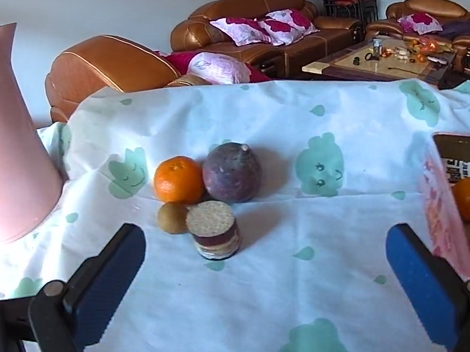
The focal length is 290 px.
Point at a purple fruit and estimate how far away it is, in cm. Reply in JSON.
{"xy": [232, 173], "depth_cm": 22.4}
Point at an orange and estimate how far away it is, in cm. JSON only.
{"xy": [179, 175], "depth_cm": 23.5}
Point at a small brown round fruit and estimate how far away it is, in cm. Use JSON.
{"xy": [171, 216], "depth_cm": 21.1}
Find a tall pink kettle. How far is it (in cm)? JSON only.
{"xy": [18, 188], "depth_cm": 21.2}
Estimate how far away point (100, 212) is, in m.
0.21
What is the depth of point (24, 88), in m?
1.55
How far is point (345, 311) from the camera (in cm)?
14.8
